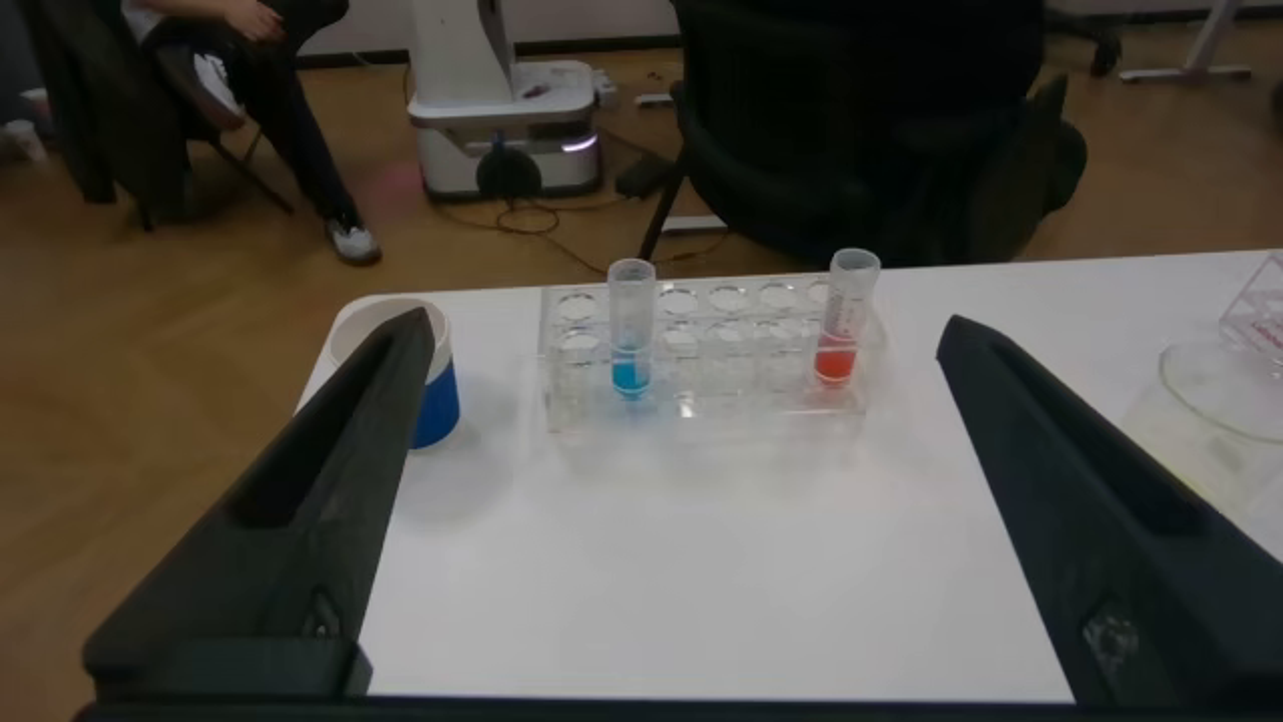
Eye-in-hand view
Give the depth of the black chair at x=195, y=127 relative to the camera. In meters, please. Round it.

Estimated at 2.03 metres.

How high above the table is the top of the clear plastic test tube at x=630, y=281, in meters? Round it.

It reaches 0.12 metres.

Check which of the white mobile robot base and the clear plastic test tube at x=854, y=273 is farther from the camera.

The white mobile robot base is more distant.

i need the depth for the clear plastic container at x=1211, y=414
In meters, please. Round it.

Its depth is about 0.36 metres.

